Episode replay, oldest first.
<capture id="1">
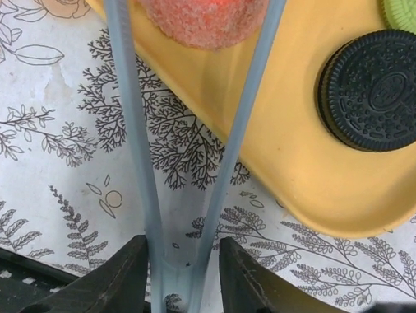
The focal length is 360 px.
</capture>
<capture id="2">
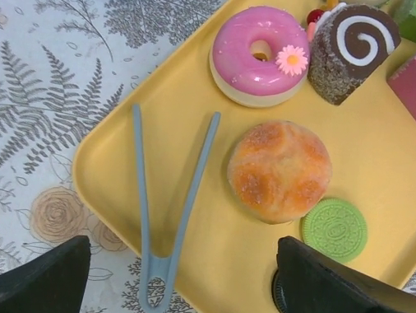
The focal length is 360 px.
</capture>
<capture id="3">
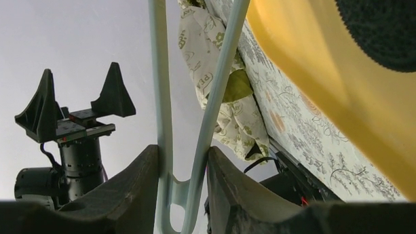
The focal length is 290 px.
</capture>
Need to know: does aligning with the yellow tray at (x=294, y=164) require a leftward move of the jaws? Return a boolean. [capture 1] false
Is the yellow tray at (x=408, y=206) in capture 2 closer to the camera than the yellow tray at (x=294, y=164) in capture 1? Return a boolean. false
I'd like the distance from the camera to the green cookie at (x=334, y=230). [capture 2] 23.7 cm
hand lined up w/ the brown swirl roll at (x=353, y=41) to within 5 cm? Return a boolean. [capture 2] false
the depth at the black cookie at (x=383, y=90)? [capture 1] 13.3 cm
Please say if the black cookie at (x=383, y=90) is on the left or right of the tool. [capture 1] right
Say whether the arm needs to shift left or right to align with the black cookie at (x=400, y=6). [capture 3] right
